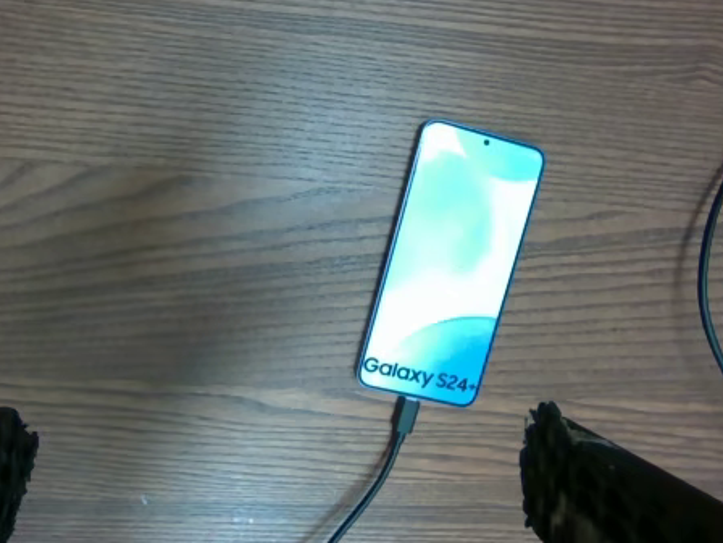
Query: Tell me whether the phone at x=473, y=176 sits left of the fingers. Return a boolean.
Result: False
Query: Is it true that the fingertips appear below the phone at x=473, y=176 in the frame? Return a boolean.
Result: True.
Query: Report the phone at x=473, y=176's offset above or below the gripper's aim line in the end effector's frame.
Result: Down: 0.8 inches.
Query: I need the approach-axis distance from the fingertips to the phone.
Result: Approx. 8.5 inches.
